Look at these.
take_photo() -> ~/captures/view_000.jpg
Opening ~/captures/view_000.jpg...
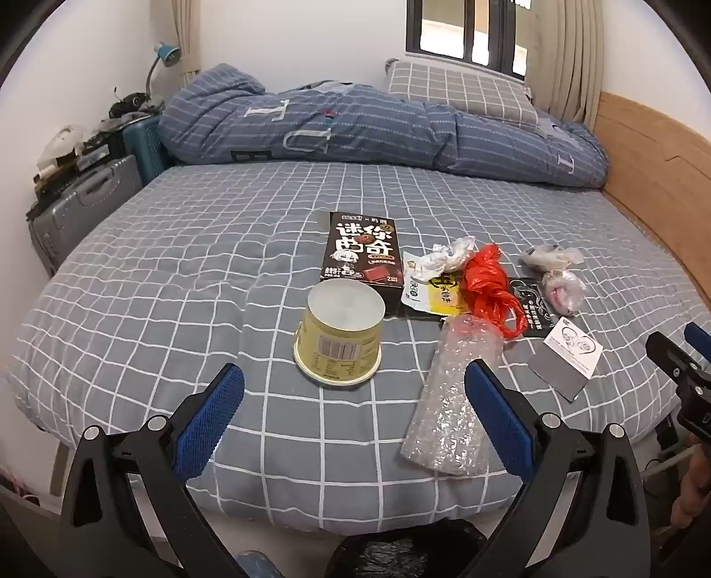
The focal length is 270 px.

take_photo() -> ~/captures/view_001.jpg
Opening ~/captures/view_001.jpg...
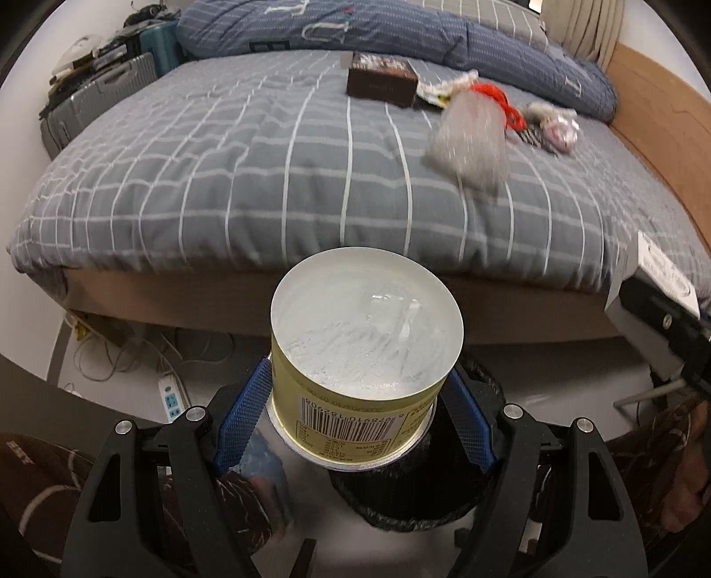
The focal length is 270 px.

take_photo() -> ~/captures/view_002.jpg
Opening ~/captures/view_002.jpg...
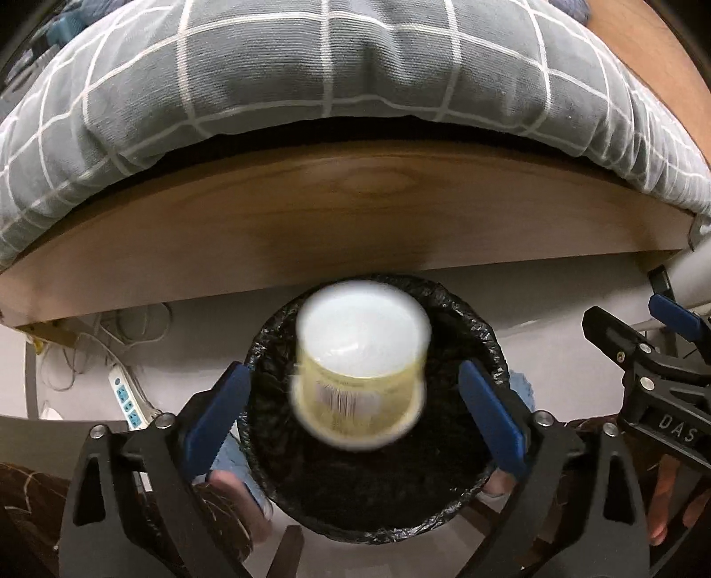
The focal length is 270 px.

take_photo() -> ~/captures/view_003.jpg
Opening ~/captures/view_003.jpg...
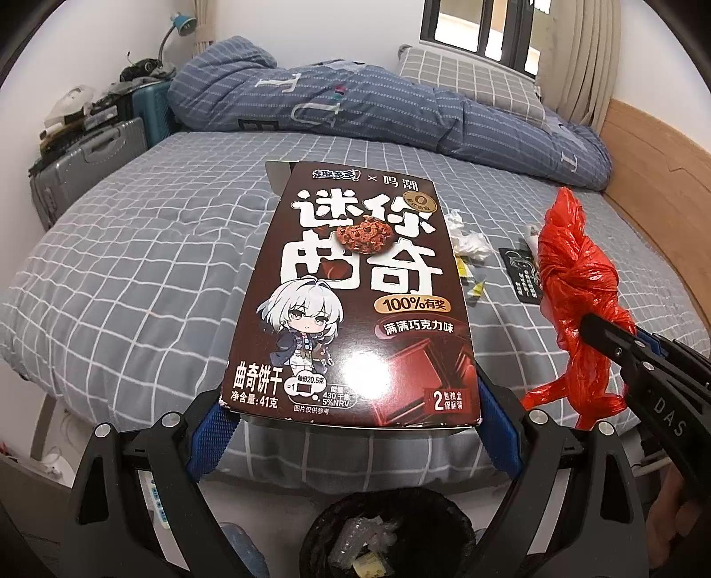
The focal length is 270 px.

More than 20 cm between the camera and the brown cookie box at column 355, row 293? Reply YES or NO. NO
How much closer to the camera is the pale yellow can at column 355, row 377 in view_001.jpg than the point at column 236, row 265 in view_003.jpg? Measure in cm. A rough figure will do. 20 cm
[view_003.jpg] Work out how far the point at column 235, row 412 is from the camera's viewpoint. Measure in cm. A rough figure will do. 8 cm
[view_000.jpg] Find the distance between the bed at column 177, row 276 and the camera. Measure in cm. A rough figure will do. 35 cm
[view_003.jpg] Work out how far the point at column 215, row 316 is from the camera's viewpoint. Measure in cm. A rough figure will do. 23 cm
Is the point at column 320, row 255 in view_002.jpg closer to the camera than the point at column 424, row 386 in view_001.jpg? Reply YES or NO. NO
